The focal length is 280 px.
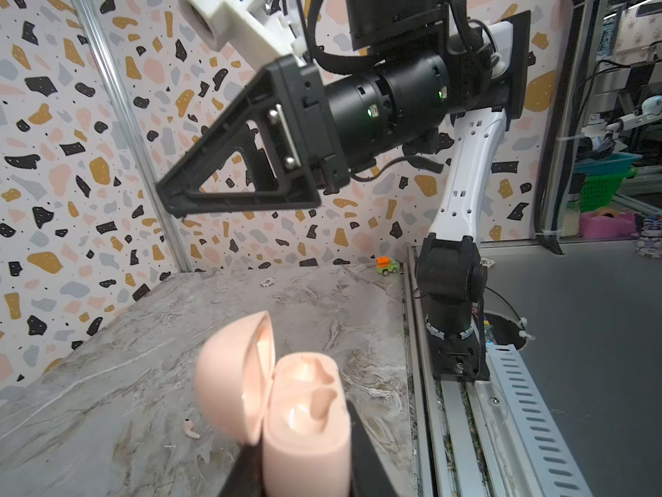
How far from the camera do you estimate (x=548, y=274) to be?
22.77 inches

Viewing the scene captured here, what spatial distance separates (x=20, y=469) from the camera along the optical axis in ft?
1.093

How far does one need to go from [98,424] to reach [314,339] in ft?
1.178

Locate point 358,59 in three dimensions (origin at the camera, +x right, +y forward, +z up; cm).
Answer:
(1.8, 21.0, 12.7)

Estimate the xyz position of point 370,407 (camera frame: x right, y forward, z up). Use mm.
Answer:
(51, 370, -198)

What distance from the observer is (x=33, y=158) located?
54.2cm

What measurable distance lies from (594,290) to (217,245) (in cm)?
90.5

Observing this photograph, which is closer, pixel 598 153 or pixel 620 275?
pixel 620 275

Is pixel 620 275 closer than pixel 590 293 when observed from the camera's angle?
No

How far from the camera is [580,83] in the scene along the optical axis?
0.564 m

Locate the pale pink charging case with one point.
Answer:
(306, 430)

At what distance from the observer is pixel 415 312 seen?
1.748 ft

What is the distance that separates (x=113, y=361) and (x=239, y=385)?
644 mm

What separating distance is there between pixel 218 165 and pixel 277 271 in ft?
2.098

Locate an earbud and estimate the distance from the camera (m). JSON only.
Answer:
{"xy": [191, 429], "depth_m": 0.364}

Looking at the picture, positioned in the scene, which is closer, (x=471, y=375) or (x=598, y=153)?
(x=471, y=375)

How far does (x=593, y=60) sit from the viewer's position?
1.802 feet

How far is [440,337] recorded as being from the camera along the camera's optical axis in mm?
441

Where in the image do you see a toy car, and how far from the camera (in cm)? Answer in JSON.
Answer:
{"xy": [387, 266], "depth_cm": 66.6}

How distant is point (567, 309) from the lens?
48.7 centimetres
